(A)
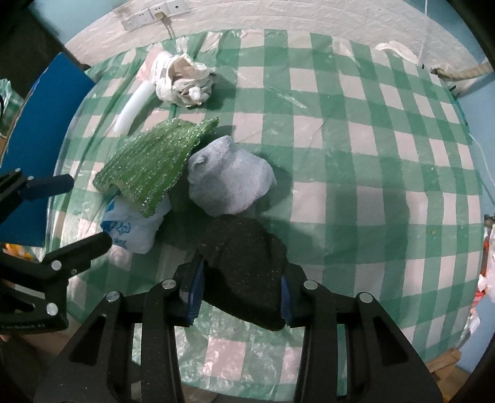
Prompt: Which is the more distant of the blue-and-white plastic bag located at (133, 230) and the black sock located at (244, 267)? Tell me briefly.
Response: The blue-and-white plastic bag, I'd say.

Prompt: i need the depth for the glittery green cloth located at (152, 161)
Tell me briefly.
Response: It's roughly 4.8 inches from the lens.

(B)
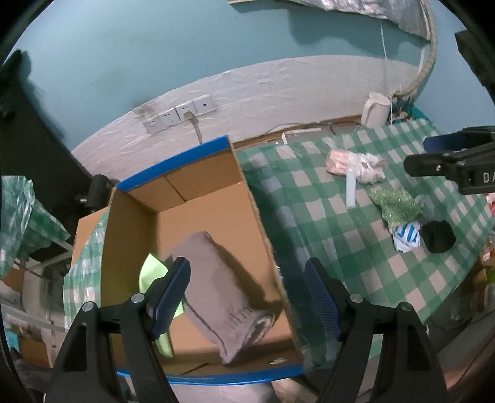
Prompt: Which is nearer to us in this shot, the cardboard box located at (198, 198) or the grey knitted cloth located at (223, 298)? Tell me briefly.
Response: the grey knitted cloth

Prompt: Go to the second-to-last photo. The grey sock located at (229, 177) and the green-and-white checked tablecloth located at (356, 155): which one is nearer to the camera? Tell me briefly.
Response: The grey sock, I think.

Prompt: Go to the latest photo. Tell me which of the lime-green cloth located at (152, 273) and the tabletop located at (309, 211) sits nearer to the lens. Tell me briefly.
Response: That's the lime-green cloth.

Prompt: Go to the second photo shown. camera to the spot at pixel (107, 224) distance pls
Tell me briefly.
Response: Close to 9.4 inches.

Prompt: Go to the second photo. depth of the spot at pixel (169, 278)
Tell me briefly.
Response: That's 3.3 inches.

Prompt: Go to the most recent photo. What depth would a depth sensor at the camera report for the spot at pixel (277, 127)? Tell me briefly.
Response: Approximately 35.4 inches.

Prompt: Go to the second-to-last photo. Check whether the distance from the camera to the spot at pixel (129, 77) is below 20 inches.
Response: Yes

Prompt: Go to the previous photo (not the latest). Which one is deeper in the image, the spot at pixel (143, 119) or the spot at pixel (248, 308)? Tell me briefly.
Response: The spot at pixel (143, 119) sits farther back.

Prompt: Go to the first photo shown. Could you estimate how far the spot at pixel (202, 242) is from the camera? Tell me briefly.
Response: The depth is 4.1 inches.

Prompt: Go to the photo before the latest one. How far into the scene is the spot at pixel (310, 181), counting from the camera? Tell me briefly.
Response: Estimated at 6.0 inches.

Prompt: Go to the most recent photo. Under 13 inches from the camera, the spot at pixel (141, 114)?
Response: No

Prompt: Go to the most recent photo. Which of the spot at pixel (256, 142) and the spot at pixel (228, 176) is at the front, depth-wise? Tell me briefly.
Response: The spot at pixel (228, 176), it seems.

